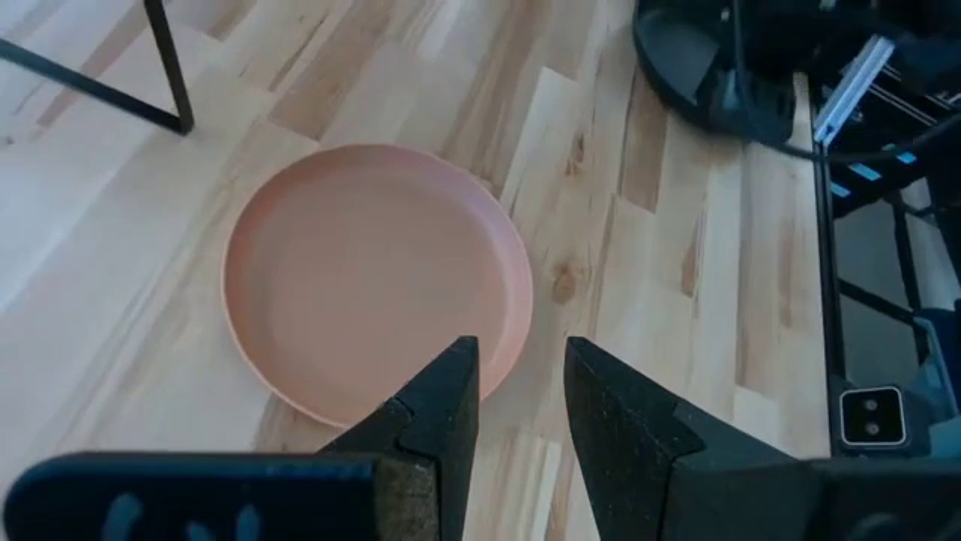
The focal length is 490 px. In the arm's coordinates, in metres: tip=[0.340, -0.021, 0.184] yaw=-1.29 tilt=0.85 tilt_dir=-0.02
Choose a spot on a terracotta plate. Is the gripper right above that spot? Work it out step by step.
Terracotta plate: at (379, 268)
Spot straight below the gripper: (393, 451)
Offset right in the image ≈ -0.018 m
Offset up in the image ≈ 0.111 m
Image right, in the arm's axes = (cos(yaw), sin(yaw)) = (cos(-1.29), sin(-1.29)) = (0.277, -0.961)
Image up, in the arm's axes = (-sin(yaw), cos(yaw)) = (0.961, 0.277)
Move = offset right × image right + offset up × image up = -0.018 × (0.277, -0.961) + 0.111 × (0.961, 0.277) = (0.102, 0.048) m
Target = tip + move = (0.340, -0.021) + (0.102, 0.048) = (0.442, 0.027) m
Distance to move = √(0.102² + 0.048²) = 0.113 m
Lined up (within 0.02 m)? 0.113 ≥ 0.02, so no
